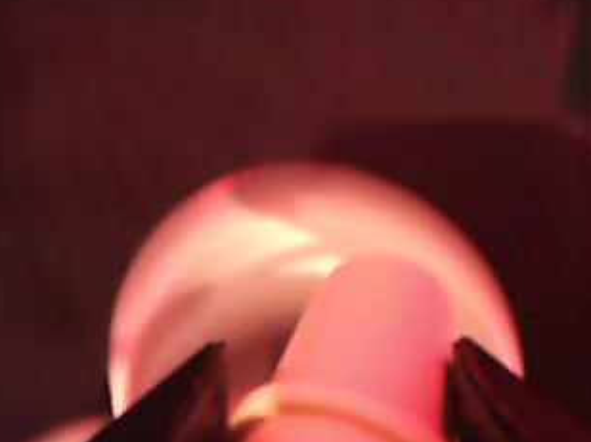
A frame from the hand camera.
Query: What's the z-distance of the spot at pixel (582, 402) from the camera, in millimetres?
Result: 255 millimetres
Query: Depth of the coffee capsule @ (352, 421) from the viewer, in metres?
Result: 0.105 metres
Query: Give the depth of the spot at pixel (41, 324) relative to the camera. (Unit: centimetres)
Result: 24.9 centimetres
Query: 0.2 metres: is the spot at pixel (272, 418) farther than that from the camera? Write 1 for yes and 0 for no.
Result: 0
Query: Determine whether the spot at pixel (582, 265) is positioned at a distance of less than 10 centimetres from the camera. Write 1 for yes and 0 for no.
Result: 0
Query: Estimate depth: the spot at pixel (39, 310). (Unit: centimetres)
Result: 25.1 centimetres
